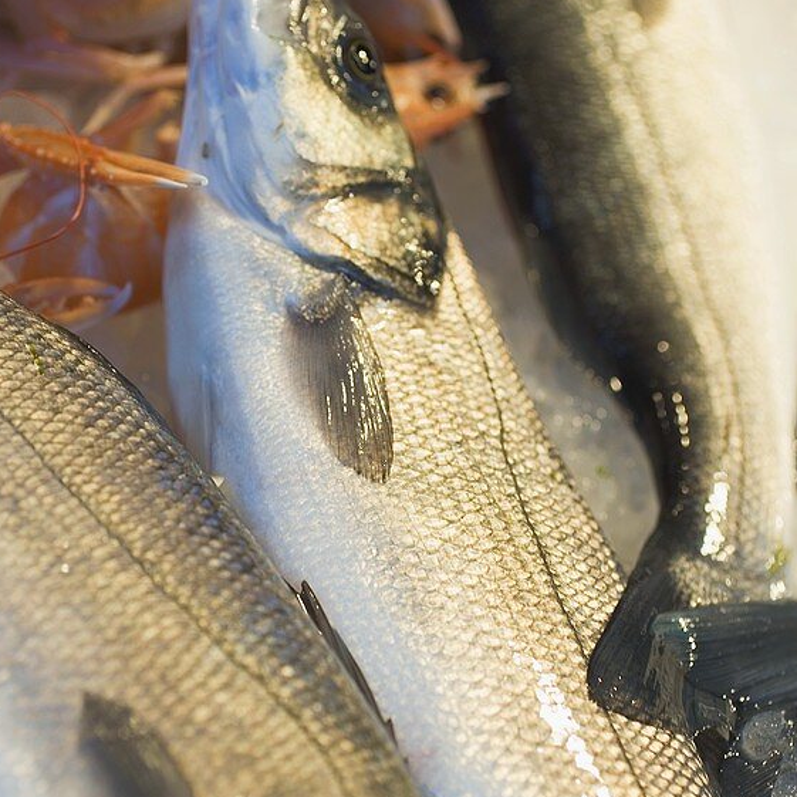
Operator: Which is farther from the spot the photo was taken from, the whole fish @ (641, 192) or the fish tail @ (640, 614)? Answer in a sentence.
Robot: Between the whole fish @ (641, 192) and the fish tail @ (640, 614), the object deeper in the scene is the whole fish.
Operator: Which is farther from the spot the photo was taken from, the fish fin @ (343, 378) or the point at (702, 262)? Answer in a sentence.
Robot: Between the fish fin @ (343, 378) and the point at (702, 262), the object deeper in the scene is the point at (702, 262).
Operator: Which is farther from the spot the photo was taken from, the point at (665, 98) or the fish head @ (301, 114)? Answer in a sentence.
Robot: Between the point at (665, 98) and the fish head @ (301, 114), the object deeper in the scene is the point at (665, 98).
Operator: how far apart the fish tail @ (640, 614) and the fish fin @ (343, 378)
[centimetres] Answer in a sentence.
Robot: The straight-line distance between the fish tail @ (640, 614) and the fish fin @ (343, 378) is 8.2 cm.
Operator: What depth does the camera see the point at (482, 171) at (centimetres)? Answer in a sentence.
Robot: Looking through the camera, the point at (482, 171) is about 49.8 cm away.
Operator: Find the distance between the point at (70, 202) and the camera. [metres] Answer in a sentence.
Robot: From the viewpoint of this photo, the point at (70, 202) is 0.408 m away.
